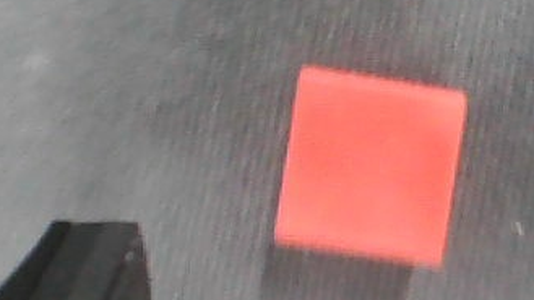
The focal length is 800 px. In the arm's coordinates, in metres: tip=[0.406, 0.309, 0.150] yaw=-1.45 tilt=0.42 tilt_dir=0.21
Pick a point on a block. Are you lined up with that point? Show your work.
Block: at (370, 164)
Going straight down, the gripper lands at: (358, 210)
Offset right in the image ≈ 0.002 m
Offset up in the image ≈ 0.010 m
Image right, in the arm's axes = (cos(yaw), sin(yaw)) = (cos(-1.45), sin(-1.45)) = (0.121, -0.993)
Image up, in the arm's axes = (-sin(yaw), cos(yaw)) = (0.993, 0.121)
Move = offset right × image right + offset up × image up = 0.002 × (0.121, -0.993) + 0.010 × (0.993, 0.121) = (0.010, -0.001) m
Target = tip + move = (0.406, 0.309) + (0.010, -0.001) = (0.416, 0.308) m
Length of the move = √(0.010² + (-0.001)²) = 0.010 m
Lined up (within 0.02 m)? 0.010 < 0.02, so yes
